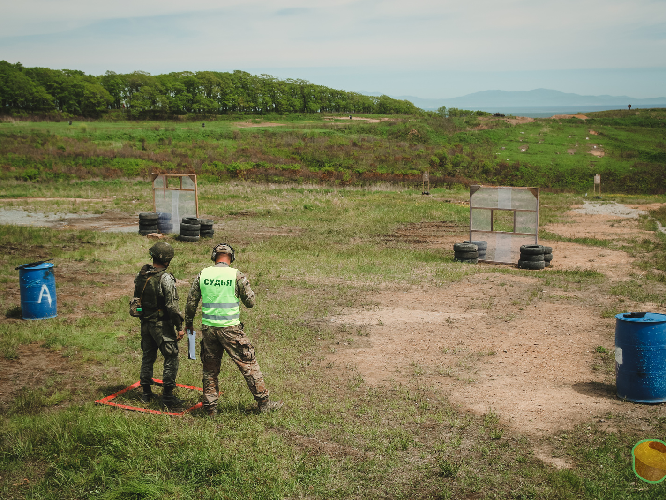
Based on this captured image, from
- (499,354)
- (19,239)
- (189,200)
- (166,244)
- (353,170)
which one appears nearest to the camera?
(166,244)

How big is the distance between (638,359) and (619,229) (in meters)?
20.9

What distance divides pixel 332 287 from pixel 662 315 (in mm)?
8328

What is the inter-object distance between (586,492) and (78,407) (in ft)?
19.7

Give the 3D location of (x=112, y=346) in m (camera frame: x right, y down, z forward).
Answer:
(-4.06, 1.77, 9.41)

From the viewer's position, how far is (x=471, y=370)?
8595 millimetres

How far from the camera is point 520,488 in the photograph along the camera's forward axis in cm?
522

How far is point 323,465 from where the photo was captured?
5.58 m

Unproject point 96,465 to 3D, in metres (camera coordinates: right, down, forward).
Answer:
(-2.52, 2.29, 5.45)

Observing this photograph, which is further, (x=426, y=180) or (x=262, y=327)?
(x=426, y=180)

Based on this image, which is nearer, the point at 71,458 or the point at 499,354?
the point at 71,458

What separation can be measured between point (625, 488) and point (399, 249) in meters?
14.9

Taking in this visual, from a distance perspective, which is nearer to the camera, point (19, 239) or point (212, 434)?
point (212, 434)

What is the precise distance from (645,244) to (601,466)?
59.2ft

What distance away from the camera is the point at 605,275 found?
15.6 meters

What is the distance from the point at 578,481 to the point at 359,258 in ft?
42.4

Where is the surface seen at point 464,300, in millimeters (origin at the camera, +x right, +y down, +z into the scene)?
(3275, 1266, 13017)

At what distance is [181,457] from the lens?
5598 mm

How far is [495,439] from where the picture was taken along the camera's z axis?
246 inches

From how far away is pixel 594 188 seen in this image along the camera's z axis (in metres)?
46.8

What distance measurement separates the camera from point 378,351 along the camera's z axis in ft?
31.4

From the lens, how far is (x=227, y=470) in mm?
5423

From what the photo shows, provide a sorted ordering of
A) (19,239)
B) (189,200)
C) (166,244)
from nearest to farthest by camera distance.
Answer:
(166,244) → (19,239) → (189,200)
